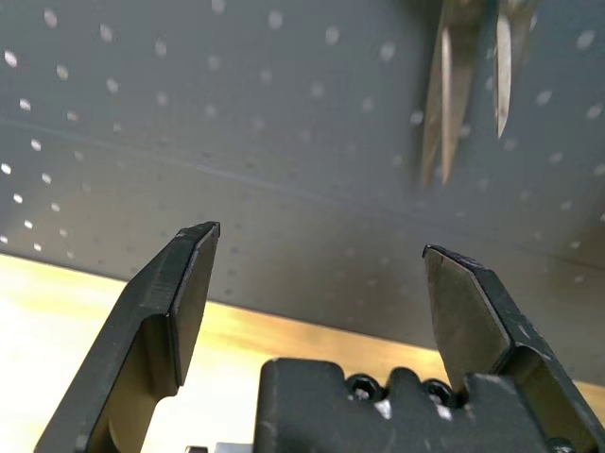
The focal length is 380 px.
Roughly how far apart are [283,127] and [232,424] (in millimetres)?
175

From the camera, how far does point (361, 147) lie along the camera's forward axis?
0.597ft

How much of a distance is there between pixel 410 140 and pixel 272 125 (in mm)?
66

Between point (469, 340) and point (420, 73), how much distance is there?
11.4cm

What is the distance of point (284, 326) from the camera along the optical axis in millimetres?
274

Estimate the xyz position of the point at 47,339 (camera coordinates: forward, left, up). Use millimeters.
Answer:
(246, 168, -73)

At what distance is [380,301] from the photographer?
0.856 feet

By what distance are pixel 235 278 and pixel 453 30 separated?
0.629ft

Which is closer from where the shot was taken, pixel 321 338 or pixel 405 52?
pixel 405 52

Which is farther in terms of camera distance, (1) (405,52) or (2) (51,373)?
(2) (51,373)

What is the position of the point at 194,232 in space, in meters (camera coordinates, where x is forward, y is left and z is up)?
(0.112, 0.032, -0.001)

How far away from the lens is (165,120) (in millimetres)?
180

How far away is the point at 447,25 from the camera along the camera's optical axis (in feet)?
0.443

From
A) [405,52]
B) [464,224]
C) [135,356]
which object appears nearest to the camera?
[135,356]

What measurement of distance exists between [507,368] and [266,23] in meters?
0.144

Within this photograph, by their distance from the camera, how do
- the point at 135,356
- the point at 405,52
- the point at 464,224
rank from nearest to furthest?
the point at 135,356, the point at 405,52, the point at 464,224

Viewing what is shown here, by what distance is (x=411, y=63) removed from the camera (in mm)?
153

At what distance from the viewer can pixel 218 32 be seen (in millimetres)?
152

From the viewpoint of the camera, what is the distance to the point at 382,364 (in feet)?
0.859

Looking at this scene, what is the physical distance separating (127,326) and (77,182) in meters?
0.170

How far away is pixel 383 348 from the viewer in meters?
0.272

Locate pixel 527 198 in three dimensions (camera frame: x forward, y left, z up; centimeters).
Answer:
(19.5, -12.1, 1.6)
